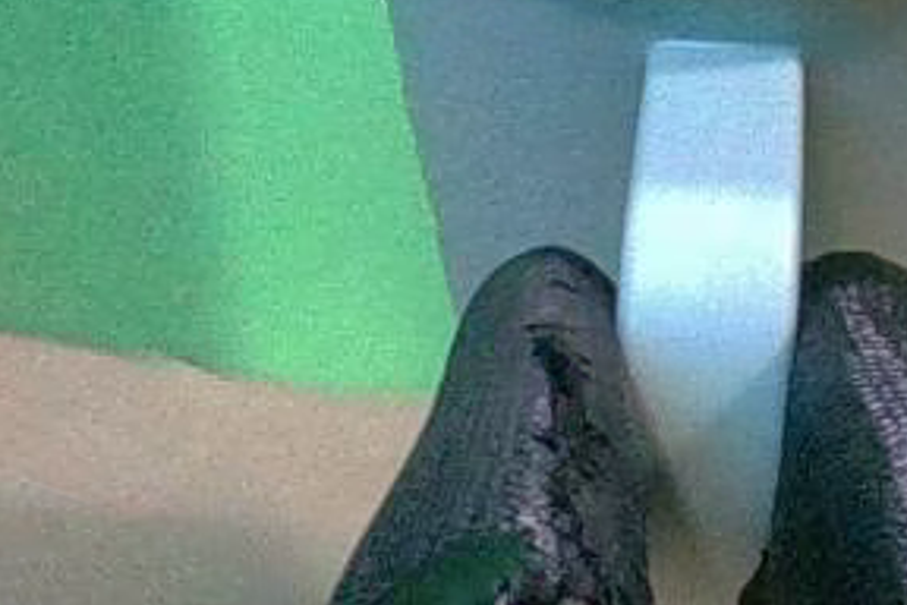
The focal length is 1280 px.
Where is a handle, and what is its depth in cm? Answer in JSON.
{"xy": [716, 174], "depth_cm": 8.5}
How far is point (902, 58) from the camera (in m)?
0.10
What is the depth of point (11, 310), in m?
0.40
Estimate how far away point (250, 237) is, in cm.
34.8
